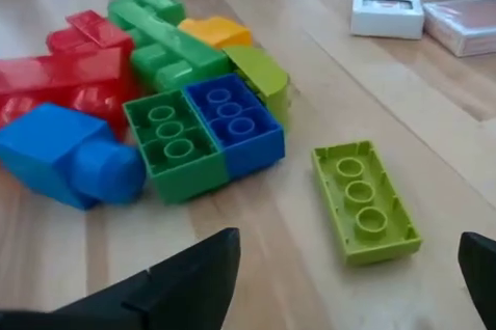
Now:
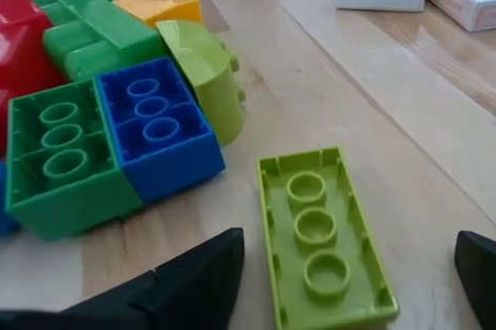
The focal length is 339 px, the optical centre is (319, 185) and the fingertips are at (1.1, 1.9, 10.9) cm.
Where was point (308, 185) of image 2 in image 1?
[350, 166]
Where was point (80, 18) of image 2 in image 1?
[160, 42]
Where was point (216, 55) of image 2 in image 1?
[277, 73]
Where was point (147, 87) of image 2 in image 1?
[222, 96]
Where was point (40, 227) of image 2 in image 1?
[165, 193]
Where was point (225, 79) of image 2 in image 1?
[284, 90]
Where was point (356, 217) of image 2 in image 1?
[387, 187]
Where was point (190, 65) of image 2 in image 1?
[259, 80]
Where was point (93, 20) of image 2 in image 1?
[173, 44]
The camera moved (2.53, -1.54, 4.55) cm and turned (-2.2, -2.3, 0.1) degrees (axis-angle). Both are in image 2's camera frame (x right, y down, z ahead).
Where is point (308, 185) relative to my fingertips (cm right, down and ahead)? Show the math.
In image 1: (350, 166)
Lens distortion: small
Without the rotation = (350, 166) rotated by (2.2, 2.3, -0.1) degrees = (364, 153)
Disparity in x = 364 − 308 = 56 px
Pixels from centre = 364 − 319 = 45 px
Depth = (focal length × move right − pixels from centre × move ahead) ÷ disparity = (339 × 2.53 − 45 × 4.55) ÷ 56 = (857.67 − 204.75) ÷ 56 = 652.92 ÷ 56 = 11.7 cm
Right of the camera = (x − centre x) × depth ÷ focal length = (308 − 319) × 11.7 ÷ 339 = -0.4 cm
Down from the camera = (y − centre y) × depth ÷ focal length = (185 − 185) × 11.7 ÷ 339 = 0.0 cm
Offset = (right, down, depth) − fingertips = (-0.4, 0.0, 11.7) − (1.1, 1.9, 10.9) = (-1.5, -1.9, 0.8) cm
Would the fingertips close on that exact spot? maybe
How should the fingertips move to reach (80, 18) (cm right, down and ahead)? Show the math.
In image 1: (160, 42)
Lens distortion: small
Without the rotation = (160, 42) rotated by (2.2, 2.3, -0.1) degrees = (174, 29)
Disparity in x = 174 − 80 = 94 px
Pixels from centre = 174 − 319 = -145 px
Depth = (focal length × move right − pixels from centre × move ahead) ÷ disparity = (339 × 2.53 − (-145) × 4.55) ÷ 94 = (857.67 − (-659.75)) ÷ 94 = 1517.42 ÷ 94 = 16.1 cm
Right of the camera ≈ -11.5 cm
Down from the camera ≈ -8.1 cm
Offset = (right, down, depth) − fingertips = (-11.5, -8.1, 16.1) − (1.1, 1.9, 10.9) = (-12.6, -10.0, 5.2) cm
Would the fingertips close on that exact spot? no
